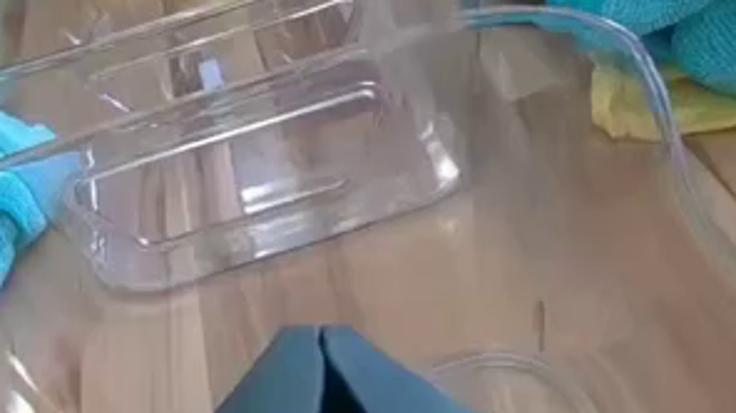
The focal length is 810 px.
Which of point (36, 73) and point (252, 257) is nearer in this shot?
point (36, 73)

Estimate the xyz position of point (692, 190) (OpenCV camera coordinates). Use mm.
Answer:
(103, -5, 277)

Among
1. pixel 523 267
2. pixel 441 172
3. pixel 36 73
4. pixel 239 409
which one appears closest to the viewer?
pixel 239 409

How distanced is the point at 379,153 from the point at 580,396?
0.395 feet

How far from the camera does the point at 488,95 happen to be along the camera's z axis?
33.4 cm

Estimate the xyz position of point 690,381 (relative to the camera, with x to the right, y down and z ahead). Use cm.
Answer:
(8.6, 4.8, 23.2)

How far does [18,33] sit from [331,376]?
0.432 meters

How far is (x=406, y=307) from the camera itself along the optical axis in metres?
0.264

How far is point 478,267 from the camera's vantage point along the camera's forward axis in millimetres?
271

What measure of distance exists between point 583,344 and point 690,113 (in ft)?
0.330

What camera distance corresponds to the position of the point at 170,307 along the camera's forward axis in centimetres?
27.9

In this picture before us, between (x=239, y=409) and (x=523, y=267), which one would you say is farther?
(x=523, y=267)

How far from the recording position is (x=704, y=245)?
0.265m

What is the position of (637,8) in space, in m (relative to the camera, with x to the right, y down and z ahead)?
(0.086, -0.065, 0.280)

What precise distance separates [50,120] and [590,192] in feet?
0.587

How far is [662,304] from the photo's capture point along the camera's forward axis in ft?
0.824

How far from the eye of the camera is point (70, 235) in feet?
1.022

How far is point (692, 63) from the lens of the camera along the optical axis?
0.282m

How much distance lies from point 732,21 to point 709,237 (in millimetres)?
69

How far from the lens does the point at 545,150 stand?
0.306 m

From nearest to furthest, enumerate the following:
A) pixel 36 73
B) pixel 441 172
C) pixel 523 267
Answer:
pixel 36 73 < pixel 523 267 < pixel 441 172

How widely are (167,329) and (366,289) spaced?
70 mm
